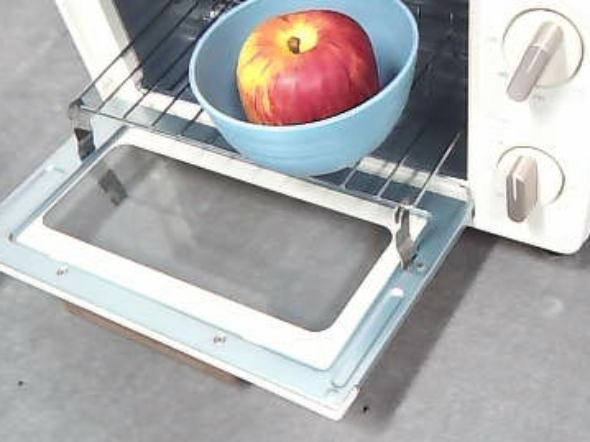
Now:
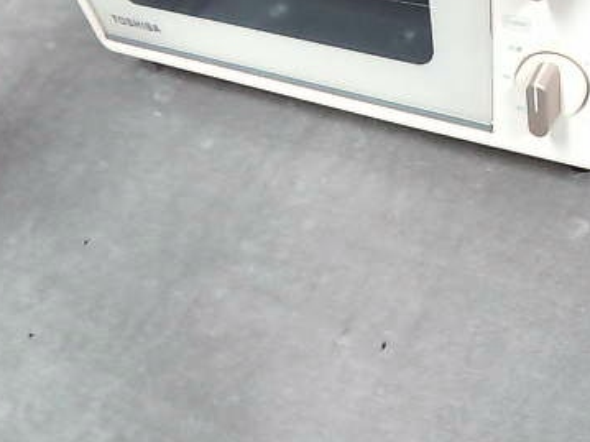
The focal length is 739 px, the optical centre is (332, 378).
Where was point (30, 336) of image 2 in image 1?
[20, 383]
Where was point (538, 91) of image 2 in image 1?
[517, 181]
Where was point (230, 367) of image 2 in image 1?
[216, 422]
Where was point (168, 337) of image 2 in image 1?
[156, 391]
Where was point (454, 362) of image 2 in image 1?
[432, 427]
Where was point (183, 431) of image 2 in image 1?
out of view
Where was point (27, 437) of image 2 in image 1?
out of view
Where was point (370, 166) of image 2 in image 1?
[358, 239]
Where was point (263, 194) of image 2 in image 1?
[256, 259]
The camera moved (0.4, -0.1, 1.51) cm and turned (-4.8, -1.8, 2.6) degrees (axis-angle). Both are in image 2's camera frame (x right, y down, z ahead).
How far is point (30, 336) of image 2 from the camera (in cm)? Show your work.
Match in image 1: (20, 383)
Lens distortion: small
With the camera's turn undone = (20, 383) rotated by (4.8, 1.8, -2.6) degrees = (46, 335)
Disparity in x = 46 - 30 = 16 px
Pixels from centre = 46 - 332 = -286 px
Depth = (focal length * move right - pixels from centre * move ahead) / disparity = (739 * 0.4 - (-286) * 1.51) / 16 = (295.6 - (-431.86)) / 16 = 727.46 / 16 = 45.5 cm
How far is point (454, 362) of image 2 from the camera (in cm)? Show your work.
Match in image 1: (432, 427)
Lens distortion: small
With the camera's turn undone = (432, 427) rotated by (4.8, 1.8, -2.6) degrees = (456, 360)
Disparity in x = 456 - 454 = 2 px, too small to triangulate
Depth ≈ 39.7 cm
